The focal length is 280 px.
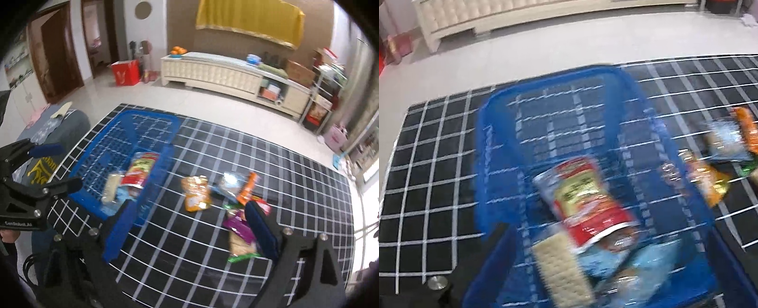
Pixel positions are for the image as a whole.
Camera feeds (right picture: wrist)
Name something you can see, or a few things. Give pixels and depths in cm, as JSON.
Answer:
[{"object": "red snack pouch", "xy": [587, 204], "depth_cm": 31.5}, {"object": "cracker pack", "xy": [560, 272], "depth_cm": 27.1}, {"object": "light blue bag", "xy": [641, 267], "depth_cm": 25.5}, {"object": "blue basket", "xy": [495, 163], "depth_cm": 28.9}]

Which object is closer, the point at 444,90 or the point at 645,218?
the point at 645,218

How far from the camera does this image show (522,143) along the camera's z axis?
36.1cm

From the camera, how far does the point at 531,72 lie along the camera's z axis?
4.182ft

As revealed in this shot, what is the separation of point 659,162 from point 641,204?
0.335 ft

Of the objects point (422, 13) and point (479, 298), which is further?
point (422, 13)

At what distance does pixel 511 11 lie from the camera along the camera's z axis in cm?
145.2

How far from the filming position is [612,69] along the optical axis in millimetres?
308

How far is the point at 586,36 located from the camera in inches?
55.58

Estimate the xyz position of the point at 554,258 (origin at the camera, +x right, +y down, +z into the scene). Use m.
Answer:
(-0.016, 0.108, 0.279)

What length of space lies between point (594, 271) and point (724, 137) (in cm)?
26.3

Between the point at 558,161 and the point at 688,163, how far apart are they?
185 millimetres

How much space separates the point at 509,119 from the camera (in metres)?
0.33

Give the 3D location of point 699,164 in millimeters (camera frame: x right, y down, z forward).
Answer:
(183, 15, 363)

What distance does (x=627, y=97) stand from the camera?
308 millimetres

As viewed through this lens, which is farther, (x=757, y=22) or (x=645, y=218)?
(x=757, y=22)

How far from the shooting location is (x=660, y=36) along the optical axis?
1358 mm

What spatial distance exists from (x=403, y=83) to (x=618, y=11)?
1381 mm
